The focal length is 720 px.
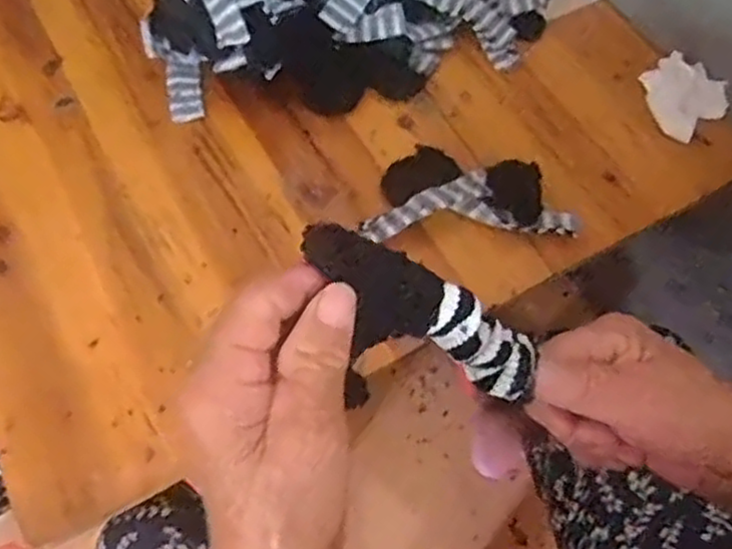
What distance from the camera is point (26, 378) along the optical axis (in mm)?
590

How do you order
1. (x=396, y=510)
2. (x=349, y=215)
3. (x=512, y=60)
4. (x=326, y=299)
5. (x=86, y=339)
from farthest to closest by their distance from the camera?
(x=396, y=510)
(x=512, y=60)
(x=349, y=215)
(x=86, y=339)
(x=326, y=299)

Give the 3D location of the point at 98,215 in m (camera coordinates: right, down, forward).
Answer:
(-0.250, -0.055, 0.672)

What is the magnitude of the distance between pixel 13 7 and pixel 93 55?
11.4cm

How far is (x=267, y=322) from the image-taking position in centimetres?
26.2

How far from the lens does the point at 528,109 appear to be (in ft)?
2.393

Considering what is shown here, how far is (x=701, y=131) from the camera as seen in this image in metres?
0.717

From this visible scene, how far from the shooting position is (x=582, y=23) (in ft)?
2.584

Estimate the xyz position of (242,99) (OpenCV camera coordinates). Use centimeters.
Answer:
(-12.6, -17.8, 73.1)

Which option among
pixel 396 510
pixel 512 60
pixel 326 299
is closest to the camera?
pixel 326 299

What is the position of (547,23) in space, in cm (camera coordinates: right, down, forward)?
(19.8, -27.3, 78.2)

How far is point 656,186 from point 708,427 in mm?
432

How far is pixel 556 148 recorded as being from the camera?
2.342 feet

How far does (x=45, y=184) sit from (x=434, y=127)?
0.381 metres

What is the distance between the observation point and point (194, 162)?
0.702 metres

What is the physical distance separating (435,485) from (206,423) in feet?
2.714

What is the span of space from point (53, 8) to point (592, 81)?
582 millimetres

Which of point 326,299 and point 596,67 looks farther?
point 596,67

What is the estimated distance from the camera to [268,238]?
0.668m

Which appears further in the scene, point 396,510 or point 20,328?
point 396,510

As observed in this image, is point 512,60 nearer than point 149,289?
No

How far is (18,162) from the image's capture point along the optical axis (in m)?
0.693

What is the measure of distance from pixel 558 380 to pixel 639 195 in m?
0.426
